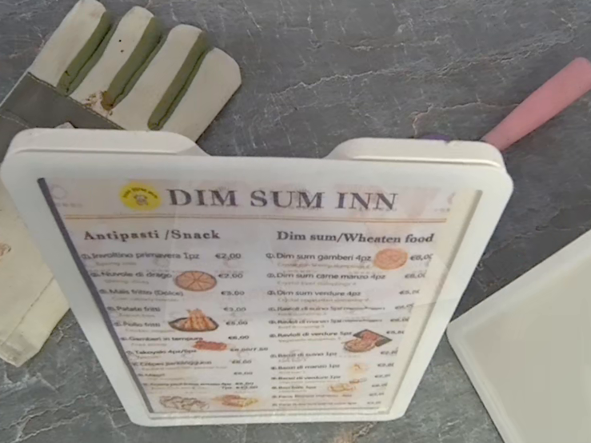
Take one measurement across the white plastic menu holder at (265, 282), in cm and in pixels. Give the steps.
Real span ~ 16.6 cm
Opposite edges: (55, 275), (464, 287)
Span in the image = sqrt((464 - 55)**2 + (287 - 275)**2) = 409 px
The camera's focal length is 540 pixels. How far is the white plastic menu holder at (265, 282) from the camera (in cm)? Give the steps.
Depth = focal length * real span / span in the image = 540 * 16.6 / 409 = 21.9 cm
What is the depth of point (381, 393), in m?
0.313
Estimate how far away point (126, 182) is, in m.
0.176
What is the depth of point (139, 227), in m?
0.193
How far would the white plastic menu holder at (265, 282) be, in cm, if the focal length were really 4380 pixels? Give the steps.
Depth = focal length * real span / span in the image = 4380 * 16.6 / 409 = 177.8 cm
